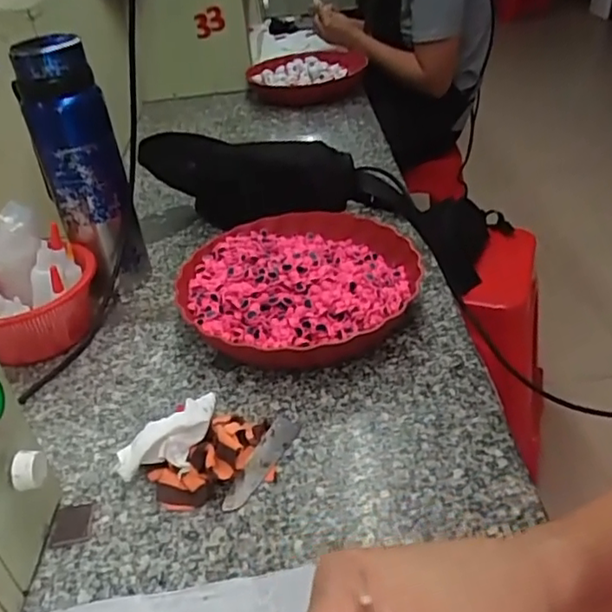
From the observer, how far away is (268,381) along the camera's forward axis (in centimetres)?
57.6

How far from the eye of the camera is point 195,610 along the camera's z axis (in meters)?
0.40

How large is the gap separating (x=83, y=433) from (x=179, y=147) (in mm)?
405

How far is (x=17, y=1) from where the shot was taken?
1.05 meters

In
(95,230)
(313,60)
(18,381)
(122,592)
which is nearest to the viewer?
(122,592)

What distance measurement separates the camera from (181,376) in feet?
1.95

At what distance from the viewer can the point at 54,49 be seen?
57.6cm

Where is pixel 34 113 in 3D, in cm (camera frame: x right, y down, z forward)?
(-27.0, -19.1, 61.3)

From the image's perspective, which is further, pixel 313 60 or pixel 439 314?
pixel 313 60

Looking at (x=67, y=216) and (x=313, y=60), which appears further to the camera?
(x=313, y=60)

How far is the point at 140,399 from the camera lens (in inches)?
22.68

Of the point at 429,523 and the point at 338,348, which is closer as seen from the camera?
the point at 429,523

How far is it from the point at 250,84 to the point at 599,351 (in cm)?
105.0

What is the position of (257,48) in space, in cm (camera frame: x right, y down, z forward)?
(-13.9, -74.2, 178.4)

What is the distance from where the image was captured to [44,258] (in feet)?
2.07

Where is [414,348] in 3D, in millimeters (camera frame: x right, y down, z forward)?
(104, 40, 597)

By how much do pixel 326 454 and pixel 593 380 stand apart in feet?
4.13

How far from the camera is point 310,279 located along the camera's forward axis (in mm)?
609

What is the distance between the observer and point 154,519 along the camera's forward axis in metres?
0.47

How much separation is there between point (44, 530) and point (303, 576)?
194 mm

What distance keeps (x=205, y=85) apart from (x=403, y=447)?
1.64 meters

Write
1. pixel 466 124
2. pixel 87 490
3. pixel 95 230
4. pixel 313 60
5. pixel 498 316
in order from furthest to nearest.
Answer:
pixel 466 124, pixel 313 60, pixel 498 316, pixel 95 230, pixel 87 490

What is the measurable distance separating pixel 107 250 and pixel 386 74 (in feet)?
2.74
